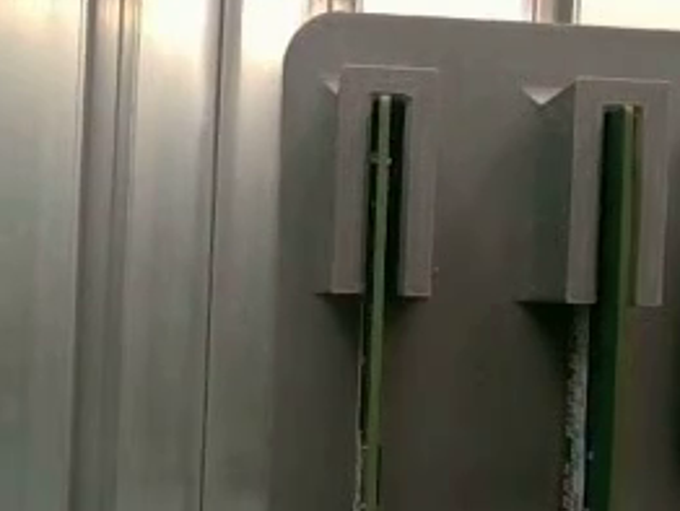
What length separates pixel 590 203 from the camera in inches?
6.38

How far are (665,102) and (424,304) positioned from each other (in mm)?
52

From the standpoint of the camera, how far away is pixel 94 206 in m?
0.187

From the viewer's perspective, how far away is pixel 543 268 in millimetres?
175

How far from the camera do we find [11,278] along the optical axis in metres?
0.184

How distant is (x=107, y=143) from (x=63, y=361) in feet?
0.133

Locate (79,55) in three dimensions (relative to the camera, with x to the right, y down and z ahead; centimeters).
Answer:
(-4.7, -3.6, 18.7)

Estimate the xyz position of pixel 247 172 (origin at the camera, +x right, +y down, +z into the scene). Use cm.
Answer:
(-1.7, -1.5, 18.7)

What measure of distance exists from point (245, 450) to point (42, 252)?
51 millimetres

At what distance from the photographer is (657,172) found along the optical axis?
16.2 centimetres

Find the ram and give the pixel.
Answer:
(380, 330)

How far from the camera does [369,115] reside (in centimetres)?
16.2

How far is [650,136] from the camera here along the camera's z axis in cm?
16.1

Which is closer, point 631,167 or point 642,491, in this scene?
point 631,167

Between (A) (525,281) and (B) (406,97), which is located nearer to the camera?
(B) (406,97)

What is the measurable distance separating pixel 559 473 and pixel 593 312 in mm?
33

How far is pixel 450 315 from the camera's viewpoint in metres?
0.181
